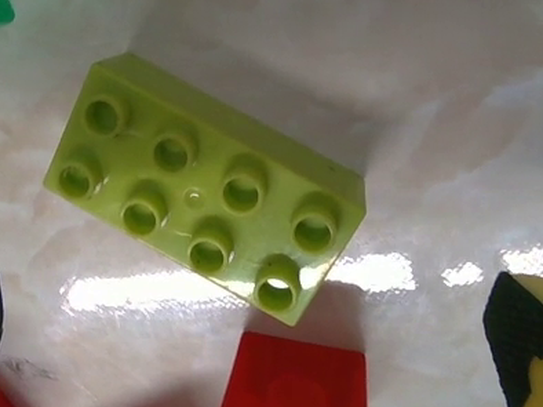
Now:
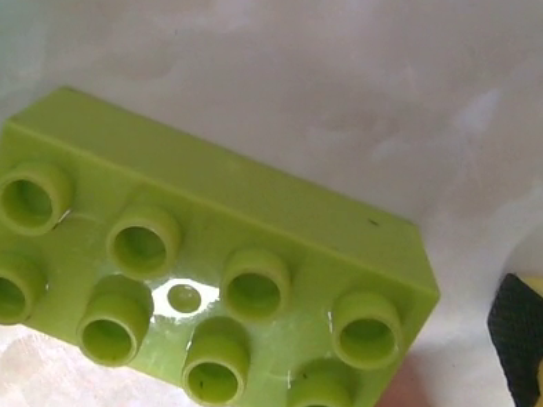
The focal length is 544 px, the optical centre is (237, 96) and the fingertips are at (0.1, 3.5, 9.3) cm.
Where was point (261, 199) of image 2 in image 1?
[256, 139]
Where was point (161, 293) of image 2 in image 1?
[180, 190]
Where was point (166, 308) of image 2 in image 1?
[181, 201]
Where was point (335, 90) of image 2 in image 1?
[329, 81]
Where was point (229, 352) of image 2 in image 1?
[220, 237]
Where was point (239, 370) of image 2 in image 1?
[225, 250]
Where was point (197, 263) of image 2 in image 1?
[206, 171]
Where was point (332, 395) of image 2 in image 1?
[287, 275]
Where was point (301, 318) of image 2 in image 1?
[271, 220]
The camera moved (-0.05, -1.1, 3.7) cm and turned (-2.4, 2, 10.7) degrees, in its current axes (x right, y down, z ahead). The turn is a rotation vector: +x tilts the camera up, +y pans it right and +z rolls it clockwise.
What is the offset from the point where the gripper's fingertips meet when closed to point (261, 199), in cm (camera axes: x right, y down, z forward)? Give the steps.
Same point in image 1: (256, 139)
Lens distortion: small
Without the rotation = (256, 139) rotated by (2.4, -2, -10.7) degrees = (243, 114)
Disparity in y = 114 − 199 = -85 px
Pixels from centre = 114 − 96 = 18 px
Depth = (focal length × move down − pixels from centre × move ahead) ÷ disparity = (544 × (-1.1) − 18 × 3.7) ÷ (-85) = (-598.4 − 66.6) ÷ (-85) = -665 ÷ (-85) = 7.8 cm
Right of the camera = (x − centre x) × depth ÷ focal length = (261 − 237) × 7.8 ÷ 544 = 0.3 cm
Down from the camera = (y − centre y) × depth ÷ focal length = (199 − 96) × 7.8 ÷ 544 = 1.5 cm
Offset = (right, down, depth) − fingertips = (0.3, 1.5, 7.8) − (0.1, 3.5, 9.3) = (0.2, -2.0, -1.5) cm
Between the fingers? no
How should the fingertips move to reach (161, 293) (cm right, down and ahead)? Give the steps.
Same point in image 1: (180, 190)
Lens distortion: small
Without the rotation = (180, 190) rotated by (2.4, -2, -10.7) degrees = (178, 178)
Disparity in y = 178 − 293 = -115 px
Pixels from centre = 178 − 96 = 82 px
Depth = (focal length × move down − pixels from centre × move ahead) ÷ disparity = (544 × (-1.1) − 82 × 3.7) ÷ (-115) = (-598.4 − 303.4) ÷ (-115) = -901.8 ÷ (-115) = 7.8 cm
Right of the camera = (x − centre x) × depth ÷ focal length = (161 − 237) × 7.8 ÷ 544 = -1.1 cm
Down from the camera = (y − centre y) × depth ÷ focal length = (293 − 96) × 7.8 ÷ 544 = 2.8 cm
Offset = (right, down, depth) − fingertips = (-1.1, 2.8, 7.8) − (0.1, 3.5, 9.3) = (-1.2, -0.7, -1.5) cm
Between the fingers? maybe
